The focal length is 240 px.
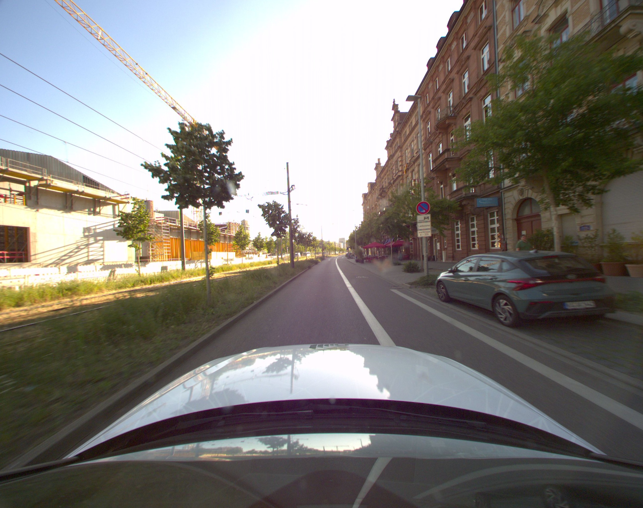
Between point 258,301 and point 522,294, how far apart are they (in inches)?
258

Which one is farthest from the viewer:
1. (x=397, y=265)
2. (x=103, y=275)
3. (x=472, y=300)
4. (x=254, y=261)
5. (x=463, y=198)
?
(x=254, y=261)

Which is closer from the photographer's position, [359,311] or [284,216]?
[359,311]

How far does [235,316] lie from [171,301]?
5.02ft

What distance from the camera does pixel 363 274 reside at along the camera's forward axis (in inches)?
726

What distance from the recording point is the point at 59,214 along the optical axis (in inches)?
1079

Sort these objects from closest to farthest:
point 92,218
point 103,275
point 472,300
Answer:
point 472,300 < point 103,275 < point 92,218

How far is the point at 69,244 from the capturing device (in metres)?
28.2

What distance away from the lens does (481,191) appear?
17331 millimetres

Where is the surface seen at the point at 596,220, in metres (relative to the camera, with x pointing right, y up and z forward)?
(11.37, 1.31, 10.12)

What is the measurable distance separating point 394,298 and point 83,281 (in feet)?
56.0

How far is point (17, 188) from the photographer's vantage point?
2764 centimetres

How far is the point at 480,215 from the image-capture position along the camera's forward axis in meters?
17.5

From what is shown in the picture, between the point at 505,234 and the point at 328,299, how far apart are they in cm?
1337

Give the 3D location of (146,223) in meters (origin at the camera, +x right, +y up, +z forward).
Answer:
(-12.29, 1.98, 16.50)

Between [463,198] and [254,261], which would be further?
[254,261]

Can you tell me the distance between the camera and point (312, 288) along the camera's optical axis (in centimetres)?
1104

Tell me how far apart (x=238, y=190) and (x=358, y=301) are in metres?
5.16

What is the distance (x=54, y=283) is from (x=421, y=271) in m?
19.8

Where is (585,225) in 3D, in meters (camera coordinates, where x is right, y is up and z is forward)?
(11.28, 1.18, 10.46)

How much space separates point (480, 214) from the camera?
57.4 ft

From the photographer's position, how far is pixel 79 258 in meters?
29.1
